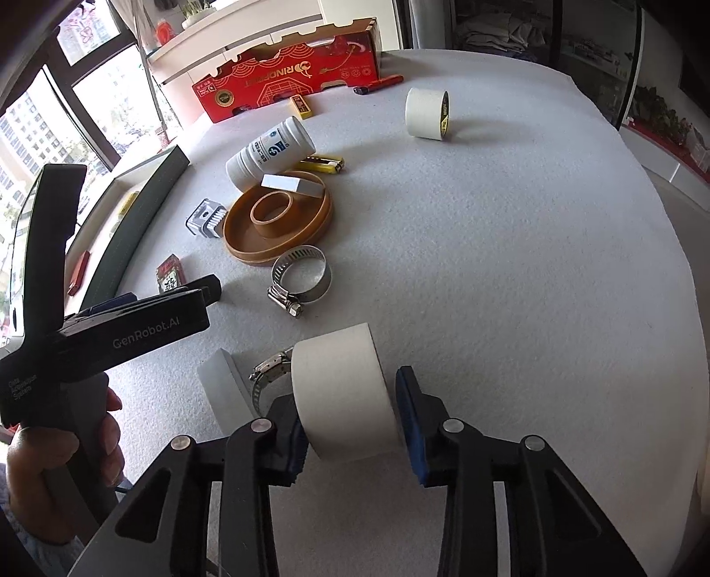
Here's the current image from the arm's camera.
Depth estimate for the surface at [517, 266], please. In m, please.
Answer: 0.145
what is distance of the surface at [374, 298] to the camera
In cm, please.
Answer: 15.2
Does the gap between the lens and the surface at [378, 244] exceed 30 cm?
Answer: No.
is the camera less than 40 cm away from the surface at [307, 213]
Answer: Yes.
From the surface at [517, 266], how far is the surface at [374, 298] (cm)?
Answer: 9.0
